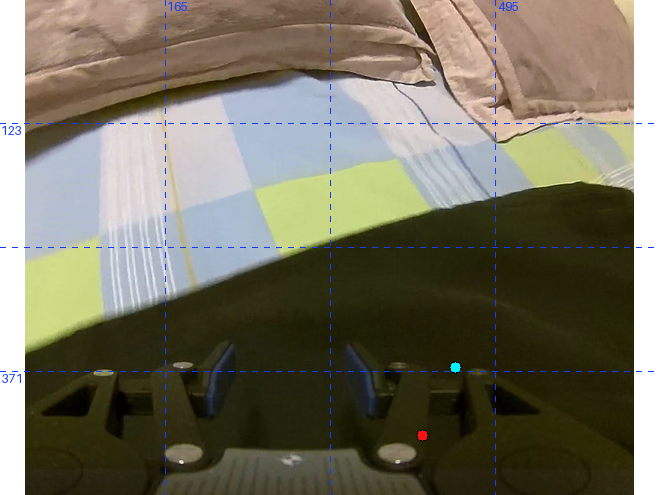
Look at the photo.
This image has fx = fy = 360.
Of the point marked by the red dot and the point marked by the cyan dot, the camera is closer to the point marked by the red dot.
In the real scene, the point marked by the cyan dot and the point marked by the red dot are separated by 151 mm, point to point.
